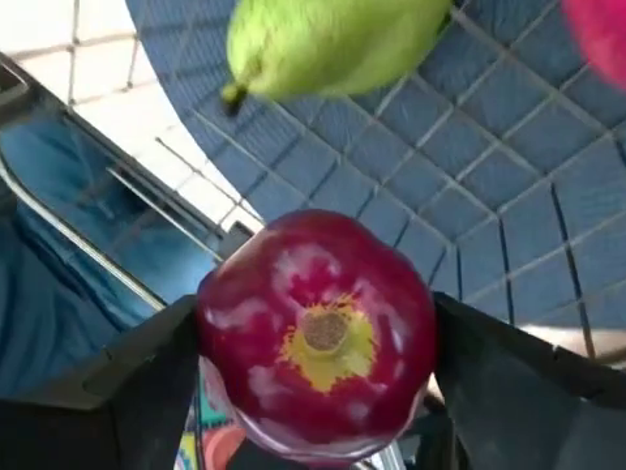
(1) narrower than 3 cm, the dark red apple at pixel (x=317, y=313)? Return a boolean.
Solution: False
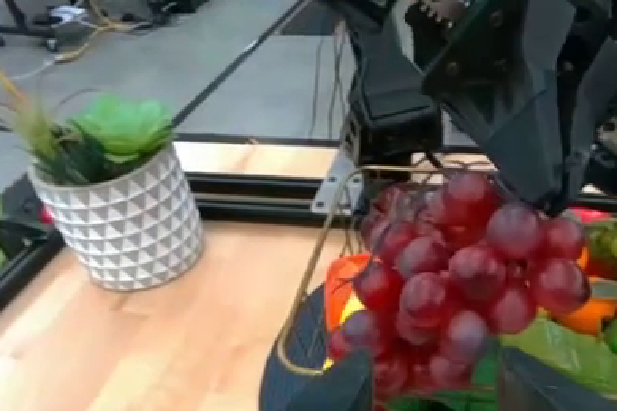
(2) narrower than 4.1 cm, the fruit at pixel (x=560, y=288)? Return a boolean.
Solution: True
